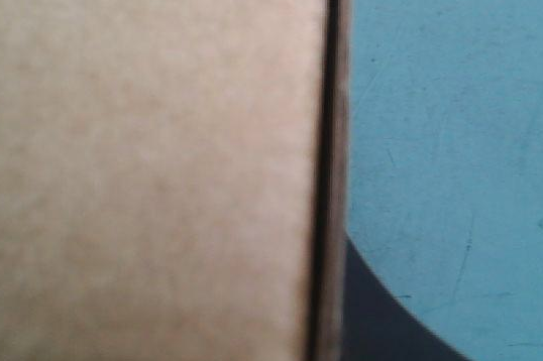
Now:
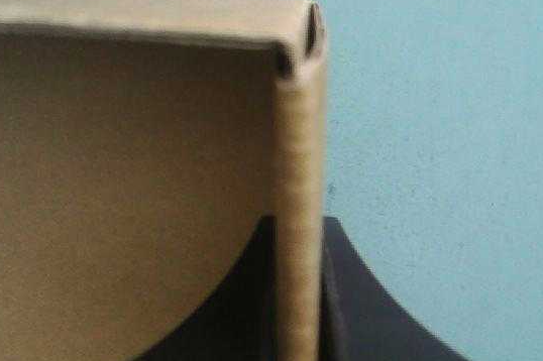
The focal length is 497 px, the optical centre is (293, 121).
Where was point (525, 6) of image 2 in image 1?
out of view
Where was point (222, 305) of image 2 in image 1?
on the gripper
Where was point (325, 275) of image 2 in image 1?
on the gripper
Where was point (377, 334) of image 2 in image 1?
on the gripper
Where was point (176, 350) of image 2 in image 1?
on the gripper
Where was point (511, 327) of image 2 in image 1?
out of view
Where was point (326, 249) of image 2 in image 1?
on the gripper
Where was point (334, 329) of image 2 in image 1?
on the gripper
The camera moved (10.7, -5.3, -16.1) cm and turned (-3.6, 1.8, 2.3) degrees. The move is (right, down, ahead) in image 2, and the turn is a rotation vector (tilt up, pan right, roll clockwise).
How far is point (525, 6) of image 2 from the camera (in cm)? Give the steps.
Match in image 1: out of view, so can't triangulate
Estimated depth ≈ 46.8 cm
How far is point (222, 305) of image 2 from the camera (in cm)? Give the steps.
Match in image 1: it moves with the camera, so can't triangulate
Estimated depth ≈ 8.1 cm
